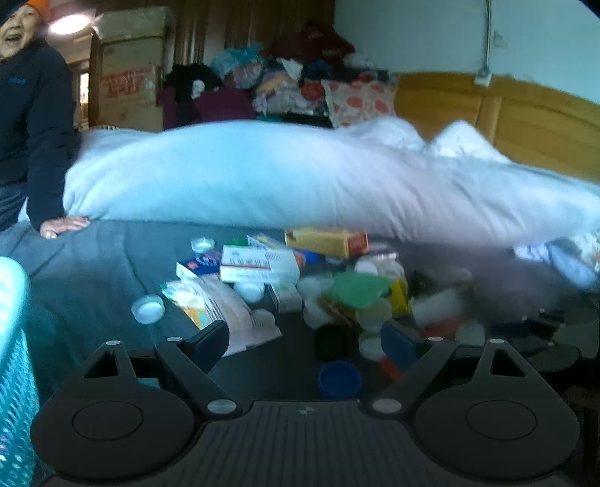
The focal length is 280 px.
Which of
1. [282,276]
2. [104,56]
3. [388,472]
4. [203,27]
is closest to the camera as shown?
[388,472]

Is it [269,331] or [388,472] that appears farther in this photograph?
[269,331]

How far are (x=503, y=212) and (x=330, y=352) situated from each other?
20.15 inches

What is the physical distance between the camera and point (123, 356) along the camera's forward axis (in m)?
0.075

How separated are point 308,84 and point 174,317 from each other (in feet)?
5.508

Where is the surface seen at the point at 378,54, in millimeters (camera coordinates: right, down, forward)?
(496, -1361, 1492)

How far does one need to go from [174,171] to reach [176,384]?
523 millimetres

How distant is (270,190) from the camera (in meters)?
0.520

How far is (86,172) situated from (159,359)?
656 mm

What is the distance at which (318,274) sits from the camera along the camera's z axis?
0.415 meters

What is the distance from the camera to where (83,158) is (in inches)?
20.46

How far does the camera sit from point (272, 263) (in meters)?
0.372

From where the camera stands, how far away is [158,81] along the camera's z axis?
4.311ft

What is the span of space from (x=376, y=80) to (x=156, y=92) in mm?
1347

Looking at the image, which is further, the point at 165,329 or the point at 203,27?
the point at 203,27

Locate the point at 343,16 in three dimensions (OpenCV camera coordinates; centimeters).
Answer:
(32.0, -198.4, 168.5)

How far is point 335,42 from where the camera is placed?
157.3cm

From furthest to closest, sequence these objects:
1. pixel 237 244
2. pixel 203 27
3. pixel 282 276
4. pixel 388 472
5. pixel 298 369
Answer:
pixel 203 27 > pixel 237 244 > pixel 282 276 > pixel 298 369 > pixel 388 472

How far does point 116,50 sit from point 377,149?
1793mm

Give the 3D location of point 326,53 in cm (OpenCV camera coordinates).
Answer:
(15.1, -140.3, 157.8)

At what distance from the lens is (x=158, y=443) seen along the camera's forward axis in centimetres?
4.3

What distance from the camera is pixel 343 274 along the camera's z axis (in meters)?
0.384

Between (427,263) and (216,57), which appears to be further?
(216,57)
